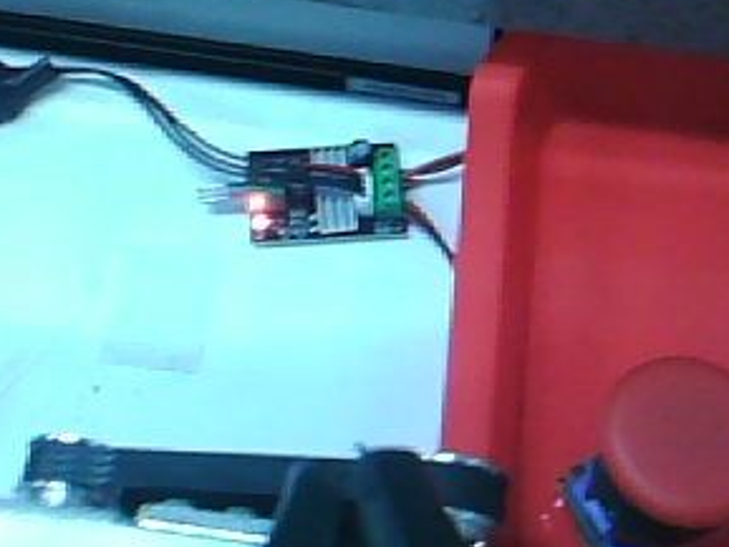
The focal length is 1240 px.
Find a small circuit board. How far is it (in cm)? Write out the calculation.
Position in the image: (306, 195)
Opposite edges: (241, 200), (402, 187)
Span in the image = sqrt((402 - 241)**2 + (200 - 187)**2) = 162 px
Physical span ~ 5.1 cm
Distance from the camera = focal length * physical span / span in the image = 1240 * 5.1 / 162 = 39.0 cm
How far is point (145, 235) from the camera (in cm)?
38.8
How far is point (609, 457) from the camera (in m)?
0.271
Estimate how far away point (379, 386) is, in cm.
36.4
